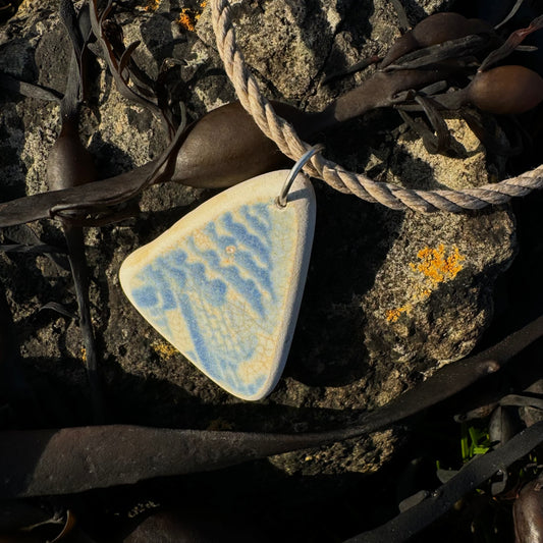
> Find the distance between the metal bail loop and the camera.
15.1 centimeters
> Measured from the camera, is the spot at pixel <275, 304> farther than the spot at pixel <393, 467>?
no
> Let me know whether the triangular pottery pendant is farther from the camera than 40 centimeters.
no
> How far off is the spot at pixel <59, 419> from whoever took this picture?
17.6 centimeters
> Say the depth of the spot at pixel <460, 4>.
17.8 centimeters
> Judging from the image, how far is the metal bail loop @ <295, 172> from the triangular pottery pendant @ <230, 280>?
2.2 centimeters
